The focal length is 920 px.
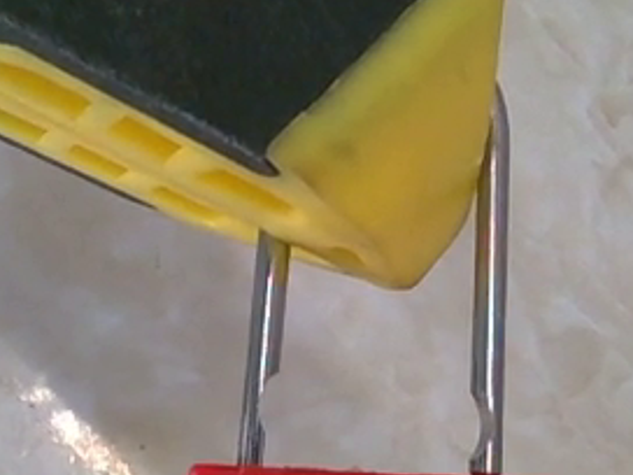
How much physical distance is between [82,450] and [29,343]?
0.038 meters

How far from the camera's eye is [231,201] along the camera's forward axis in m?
0.103

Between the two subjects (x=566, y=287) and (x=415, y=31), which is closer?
(x=415, y=31)

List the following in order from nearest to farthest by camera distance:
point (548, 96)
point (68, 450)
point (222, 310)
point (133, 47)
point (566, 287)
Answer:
point (133, 47) < point (68, 450) < point (222, 310) < point (566, 287) < point (548, 96)

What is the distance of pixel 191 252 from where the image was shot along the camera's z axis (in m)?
0.304

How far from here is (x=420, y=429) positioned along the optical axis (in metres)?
0.297

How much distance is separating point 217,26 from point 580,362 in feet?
0.852

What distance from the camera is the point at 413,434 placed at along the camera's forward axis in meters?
0.296

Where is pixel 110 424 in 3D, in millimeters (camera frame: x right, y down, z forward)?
(-64, 58, 283)

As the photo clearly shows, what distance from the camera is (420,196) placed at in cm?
10.4

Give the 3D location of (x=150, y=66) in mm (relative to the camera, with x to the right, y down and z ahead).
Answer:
(-14, -15, 80)

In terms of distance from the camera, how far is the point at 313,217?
0.096 m

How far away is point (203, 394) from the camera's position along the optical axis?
0.290m

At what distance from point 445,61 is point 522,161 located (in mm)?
248

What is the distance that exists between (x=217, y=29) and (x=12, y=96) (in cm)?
2.6

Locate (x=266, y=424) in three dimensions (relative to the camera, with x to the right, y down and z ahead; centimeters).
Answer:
(-1.6, 6.0, 29.0)

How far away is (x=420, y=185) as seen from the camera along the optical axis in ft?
0.336

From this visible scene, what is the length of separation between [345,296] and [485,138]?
0.659 ft

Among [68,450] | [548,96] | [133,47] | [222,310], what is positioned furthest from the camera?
[548,96]

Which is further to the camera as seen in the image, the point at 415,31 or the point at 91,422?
the point at 91,422

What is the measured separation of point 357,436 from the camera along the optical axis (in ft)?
0.962

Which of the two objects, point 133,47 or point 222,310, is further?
point 222,310
